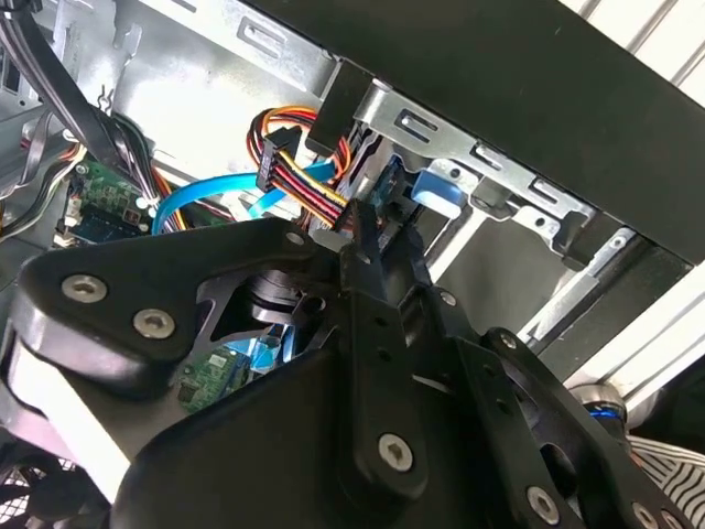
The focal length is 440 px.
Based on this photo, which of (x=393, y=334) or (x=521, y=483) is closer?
(x=521, y=483)

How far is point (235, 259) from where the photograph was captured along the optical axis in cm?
9.3

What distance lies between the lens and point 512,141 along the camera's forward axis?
0.392 ft

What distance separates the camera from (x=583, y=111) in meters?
0.115

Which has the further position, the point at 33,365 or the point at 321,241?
the point at 321,241

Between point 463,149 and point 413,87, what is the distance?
0.024m

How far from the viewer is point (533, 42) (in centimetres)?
10.7

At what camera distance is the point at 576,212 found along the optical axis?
140mm

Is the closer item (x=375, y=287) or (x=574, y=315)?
(x=375, y=287)

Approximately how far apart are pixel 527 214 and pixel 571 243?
0.017 m

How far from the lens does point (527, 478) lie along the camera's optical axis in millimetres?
69

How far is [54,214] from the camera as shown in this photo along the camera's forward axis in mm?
310

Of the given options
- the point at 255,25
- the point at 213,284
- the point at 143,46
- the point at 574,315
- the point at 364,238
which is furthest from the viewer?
the point at 143,46

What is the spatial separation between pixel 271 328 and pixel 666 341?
42.1 cm

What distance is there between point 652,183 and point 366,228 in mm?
85

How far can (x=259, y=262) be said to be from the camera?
97mm

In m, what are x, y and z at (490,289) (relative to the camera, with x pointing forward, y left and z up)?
(0.232, -0.075, -0.014)

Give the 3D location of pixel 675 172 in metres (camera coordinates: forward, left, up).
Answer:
(0.124, -0.093, 0.026)

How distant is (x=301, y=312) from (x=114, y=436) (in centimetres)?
5.3

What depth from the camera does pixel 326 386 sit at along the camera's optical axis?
0.258 feet

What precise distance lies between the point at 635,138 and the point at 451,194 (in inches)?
2.07

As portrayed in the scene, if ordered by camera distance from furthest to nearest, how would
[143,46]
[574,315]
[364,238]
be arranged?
[143,46] > [574,315] > [364,238]

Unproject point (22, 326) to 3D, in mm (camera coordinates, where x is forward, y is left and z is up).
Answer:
(66, 50, -10)
